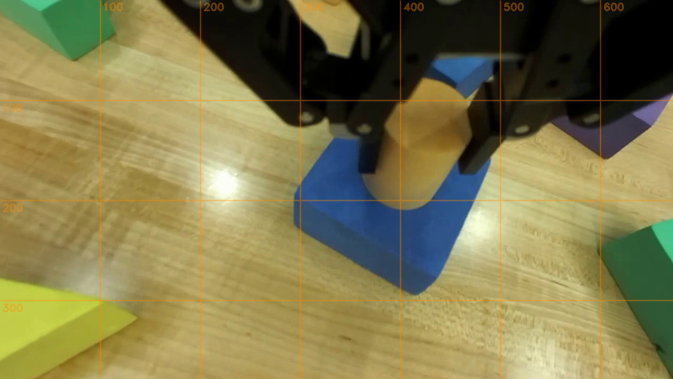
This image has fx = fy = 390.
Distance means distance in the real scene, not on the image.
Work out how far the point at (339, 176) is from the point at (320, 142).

60 millimeters

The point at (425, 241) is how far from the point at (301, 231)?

73 millimeters

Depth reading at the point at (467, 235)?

240 millimeters

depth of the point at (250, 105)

256 millimeters

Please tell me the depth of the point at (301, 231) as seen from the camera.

222 millimeters

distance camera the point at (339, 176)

195 millimeters

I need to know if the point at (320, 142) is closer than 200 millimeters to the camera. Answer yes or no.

no

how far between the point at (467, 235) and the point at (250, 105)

163 millimeters

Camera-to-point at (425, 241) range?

185 millimeters

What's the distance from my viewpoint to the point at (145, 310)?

193 millimeters

